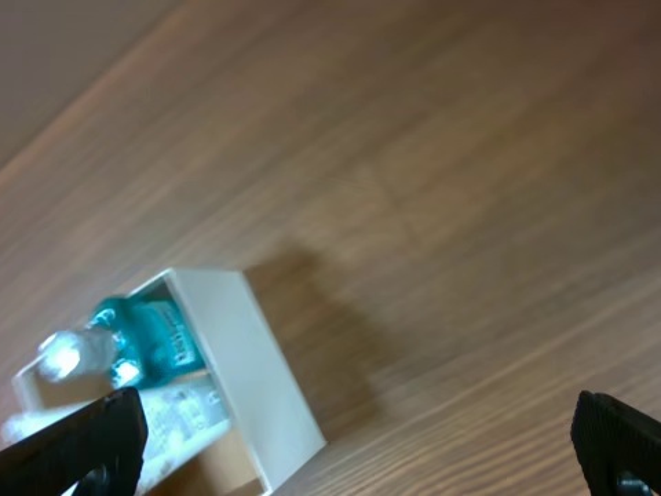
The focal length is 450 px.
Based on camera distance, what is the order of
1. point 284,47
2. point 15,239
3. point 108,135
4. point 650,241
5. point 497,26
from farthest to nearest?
1. point 15,239
2. point 108,135
3. point 284,47
4. point 497,26
5. point 650,241

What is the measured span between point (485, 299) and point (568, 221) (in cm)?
9.2

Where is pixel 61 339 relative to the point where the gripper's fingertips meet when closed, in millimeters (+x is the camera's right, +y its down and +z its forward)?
(-176, 23, 200)

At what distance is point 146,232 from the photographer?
1.641 ft

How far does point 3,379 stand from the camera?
56.0 centimetres

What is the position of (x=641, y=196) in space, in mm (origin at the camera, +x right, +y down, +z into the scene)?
(243, -40, 327)

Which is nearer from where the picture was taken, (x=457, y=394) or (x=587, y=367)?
(x=587, y=367)

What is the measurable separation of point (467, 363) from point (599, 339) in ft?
0.34

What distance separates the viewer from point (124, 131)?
0.52 m

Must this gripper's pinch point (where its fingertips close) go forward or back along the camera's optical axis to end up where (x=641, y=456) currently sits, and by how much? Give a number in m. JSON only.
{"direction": "back", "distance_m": 0.025}

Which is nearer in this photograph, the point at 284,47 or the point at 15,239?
the point at 284,47

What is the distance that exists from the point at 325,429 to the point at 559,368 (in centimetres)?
20.9

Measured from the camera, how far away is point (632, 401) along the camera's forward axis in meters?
0.32

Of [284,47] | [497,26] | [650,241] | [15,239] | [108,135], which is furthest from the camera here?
[15,239]

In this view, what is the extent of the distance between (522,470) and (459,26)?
383mm

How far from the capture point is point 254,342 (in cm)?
40.3

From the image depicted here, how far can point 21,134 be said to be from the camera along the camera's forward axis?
56.3cm

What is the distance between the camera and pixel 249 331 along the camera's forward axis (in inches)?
15.99

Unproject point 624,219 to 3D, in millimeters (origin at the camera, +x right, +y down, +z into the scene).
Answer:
(231, -22, 330)

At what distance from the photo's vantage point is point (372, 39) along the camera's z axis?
42.2 cm

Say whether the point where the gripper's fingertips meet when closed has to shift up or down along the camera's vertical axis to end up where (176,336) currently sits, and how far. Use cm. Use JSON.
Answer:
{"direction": "down", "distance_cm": 3.5}

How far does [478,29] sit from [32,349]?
0.59 m

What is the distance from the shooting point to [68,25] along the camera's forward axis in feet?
1.56

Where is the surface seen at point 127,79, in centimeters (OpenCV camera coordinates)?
(-23.0, -19.3, 53.0)

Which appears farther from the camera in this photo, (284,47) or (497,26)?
(284,47)

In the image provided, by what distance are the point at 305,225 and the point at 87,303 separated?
27.6 cm

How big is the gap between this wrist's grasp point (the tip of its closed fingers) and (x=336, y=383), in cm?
32.5
